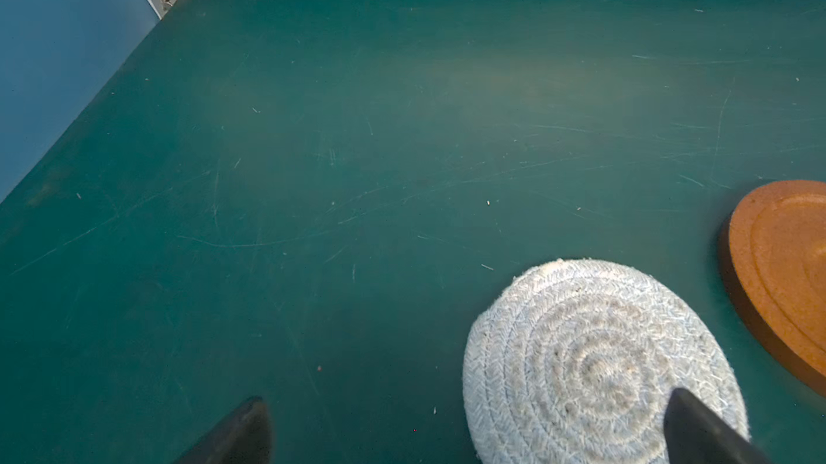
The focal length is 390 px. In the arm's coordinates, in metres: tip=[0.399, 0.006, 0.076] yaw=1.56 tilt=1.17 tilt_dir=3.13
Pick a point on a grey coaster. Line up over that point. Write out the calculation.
Grey coaster: pixel (584, 345)
Going straight down, the gripper lands at: (460, 457)
Offset right in the image: about 0.052 m
Offset up in the image: about 0.035 m
Image right, in the arm's axes = (cos(yaw), sin(yaw)) = (cos(1.56), sin(1.56)) = (0.011, 1.000)
Image up, in the arm's axes = (-sin(yaw), cos(yaw)) = (-1.000, 0.011)
Move = offset right * image right + offset up * image up = 0.052 * (0.011, 1.000) + 0.035 * (-1.000, 0.011) = (-0.034, 0.052) m
New position = tip + move = (0.399, 0.006) + (-0.034, 0.052) = (0.365, 0.058) m
Distance to move = sqrt((-0.034)^2 + 0.052^2) = 0.062 m
Already lined up (within 0.02 m)? 0.062 >= 0.02, so no
